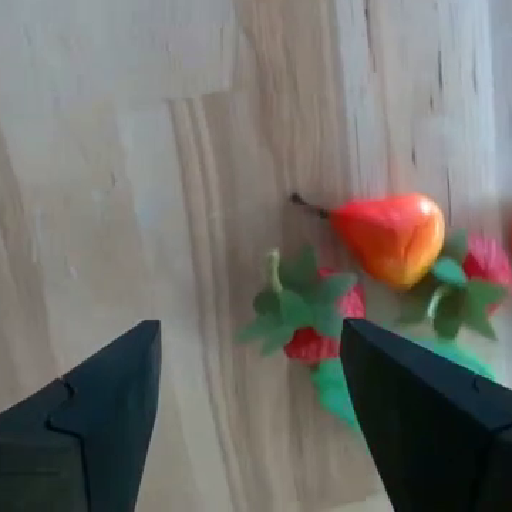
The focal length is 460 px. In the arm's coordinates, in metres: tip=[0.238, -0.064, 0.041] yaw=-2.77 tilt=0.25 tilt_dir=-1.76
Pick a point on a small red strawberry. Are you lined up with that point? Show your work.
Small red strawberry: pixel (309, 297)
Where the gripper would land: (223, 284)
Error right in the picture ~ 0.022 m
Error up in the picture ~ 0.000 m
Picture right, in the arm's axes = (cos(yaw), sin(yaw)) = (cos(-2.77), sin(-2.77)) = (-0.932, -0.363)
Picture up, in the arm's axes = (-sin(yaw), cos(yaw)) = (0.363, -0.932)
Move = error right * picture right + error up * picture up = 0.022 * (-0.932, -0.363) + 0.000 * (0.363, -0.932) = (-0.021, -0.008) m
Target = tip + move = (0.238, -0.064) + (-0.021, -0.008) = (0.217, -0.072) m
Length of the move = sqrt((-0.021)**2 + (-0.008)**2) = 0.022 m
Lined up (within 0.02 m)? 0.022 >= 0.02, so no
